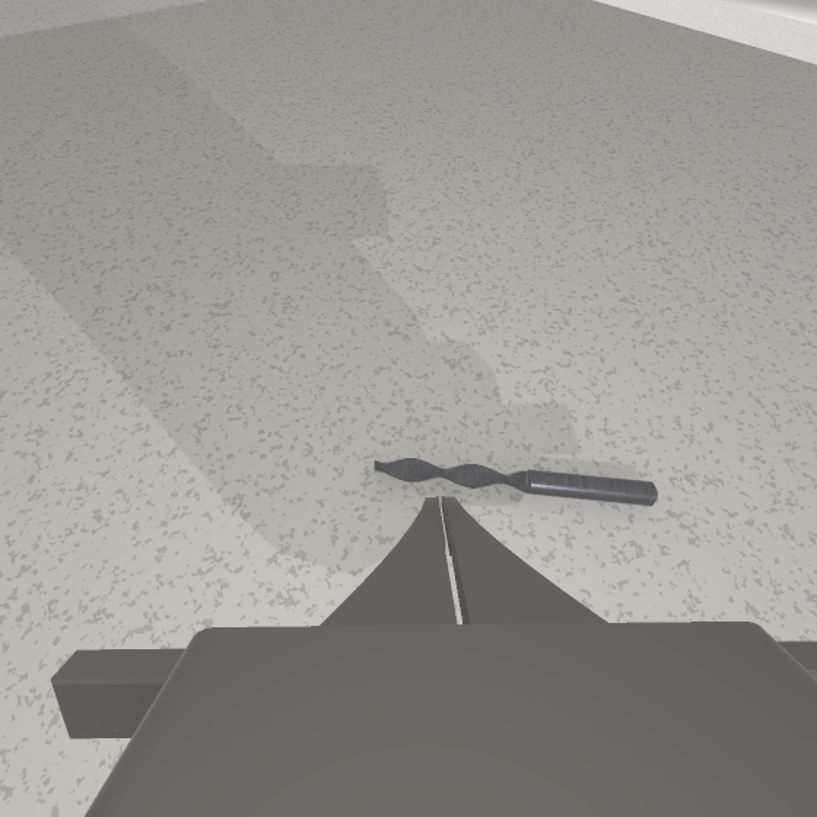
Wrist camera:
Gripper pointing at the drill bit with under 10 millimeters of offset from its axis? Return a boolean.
False
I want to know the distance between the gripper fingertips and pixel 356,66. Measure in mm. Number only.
419
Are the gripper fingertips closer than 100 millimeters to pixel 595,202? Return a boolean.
False
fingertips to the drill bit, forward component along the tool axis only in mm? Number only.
20
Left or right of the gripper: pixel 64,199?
left
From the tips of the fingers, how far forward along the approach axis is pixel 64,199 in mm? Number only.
165
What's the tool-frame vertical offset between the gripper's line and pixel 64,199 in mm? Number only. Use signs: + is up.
+112
